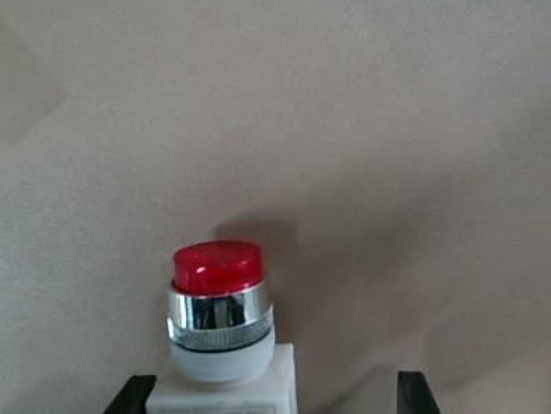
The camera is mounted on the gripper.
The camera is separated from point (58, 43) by 5.7 inches.
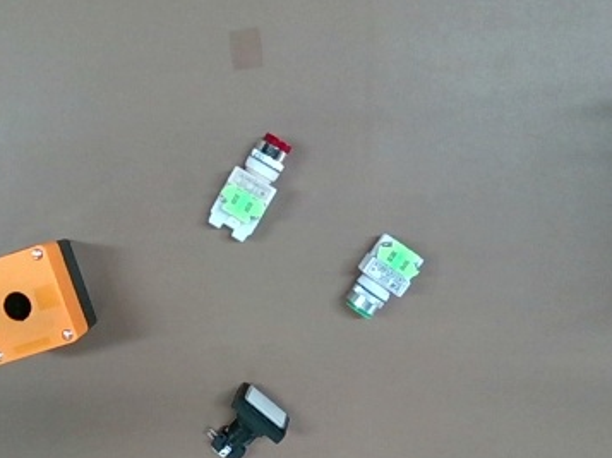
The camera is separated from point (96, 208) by 21.0 inches.
